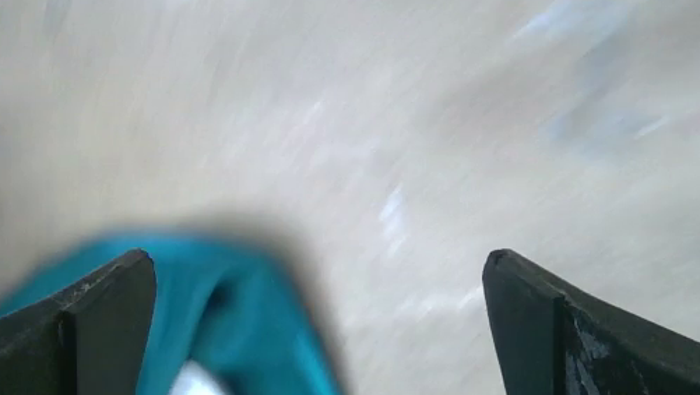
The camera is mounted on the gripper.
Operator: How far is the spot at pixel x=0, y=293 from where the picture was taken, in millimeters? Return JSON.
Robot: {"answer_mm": 360}
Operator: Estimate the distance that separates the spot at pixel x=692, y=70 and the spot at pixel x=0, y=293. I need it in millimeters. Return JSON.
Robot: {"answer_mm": 375}
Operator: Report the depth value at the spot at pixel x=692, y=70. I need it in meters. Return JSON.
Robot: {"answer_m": 0.193}
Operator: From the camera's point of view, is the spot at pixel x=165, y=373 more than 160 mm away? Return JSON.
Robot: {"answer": true}
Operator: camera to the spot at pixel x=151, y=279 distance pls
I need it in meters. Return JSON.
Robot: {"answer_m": 0.144}
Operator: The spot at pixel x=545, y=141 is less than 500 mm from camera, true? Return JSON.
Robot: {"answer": true}
